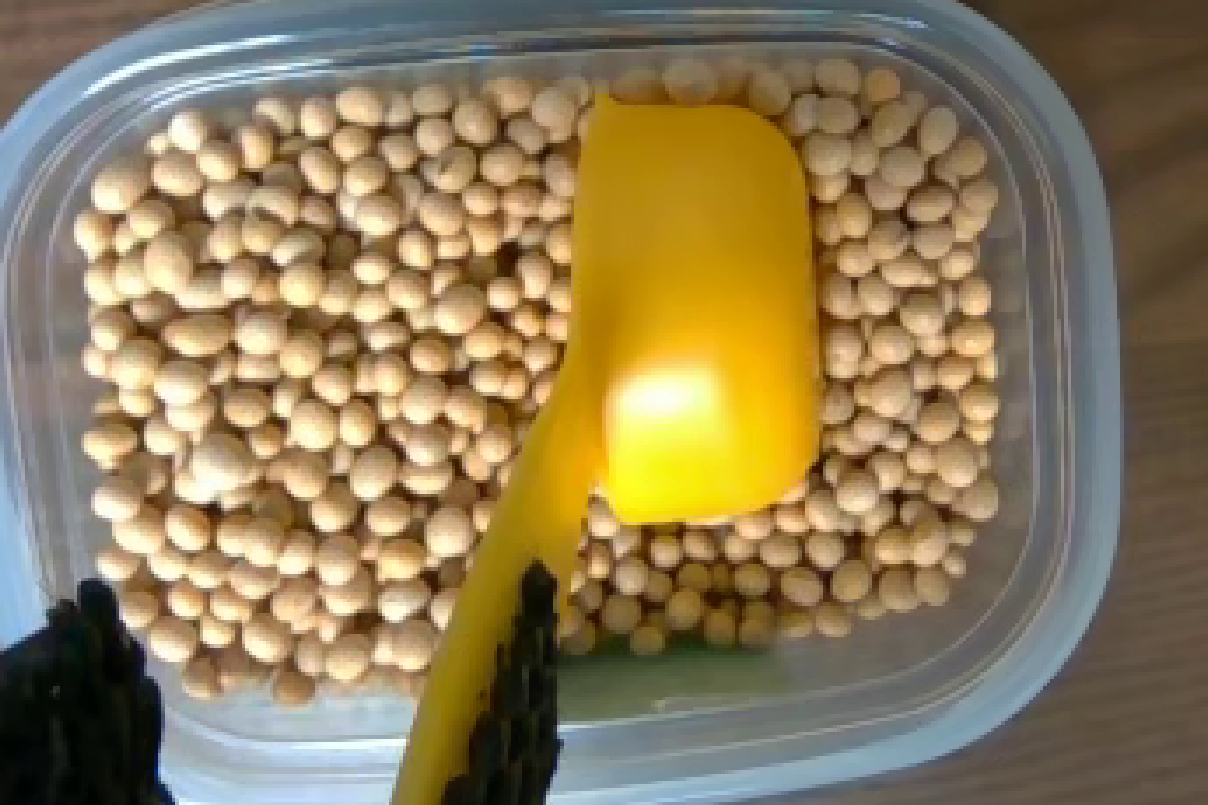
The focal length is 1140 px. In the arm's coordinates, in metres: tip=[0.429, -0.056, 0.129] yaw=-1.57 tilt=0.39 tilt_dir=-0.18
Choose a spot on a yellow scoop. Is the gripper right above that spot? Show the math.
Yellow scoop: at (681, 411)
Going straight down, the gripper lands at: (650, 500)
Gap right in the image: about 0.004 m
Gap up in the image: about 0.013 m
Image right, in the arm's axes = (cos(yaw), sin(yaw)) = (cos(-1.57), sin(-1.57)) = (0.001, -1.000)
Image up, in the arm's axes = (-sin(yaw), cos(yaw)) = (1.000, 0.001)
Move = gap right * image right + gap up * image up = 0.004 * (0.001, -1.000) + 0.013 * (1.000, 0.001) = (0.013, -0.004) m
New position = tip + move = (0.429, -0.056) + (0.013, -0.004) = (0.442, -0.060) m
Distance to move = sqrt(0.013^2 + (-0.004)^2) = 0.014 m
Lined up (within 0.02 m)? 0.014 < 0.02, so yes
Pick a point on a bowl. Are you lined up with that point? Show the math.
Bowl: at (698, 726)
Going straight down, the gripper lands at: (650, 500)
Gap right in the image: about 0.008 m
Gap up in the image: about -0.037 m
Image right, in the arm's axes = (cos(yaw), sin(yaw)) = (cos(-1.57), sin(-1.57)) = (0.001, -1.000)
Image up, in the arm's axes = (-sin(yaw), cos(yaw)) = (1.000, 0.001)
Move = gap right * image right + gap up * image up = 0.008 * (0.001, -1.000) + (-0.037) * (1.000, 0.001) = (-0.037, -0.008) m
New position = tip + move = (0.429, -0.056) + (-0.037, -0.008) = (0.392, -0.064) m
Distance to move = sqrt((-0.037)^2 + (-0.008)^2) = 0.038 m
Lined up (within 0.02 m)? 0.038 >= 0.02, so no
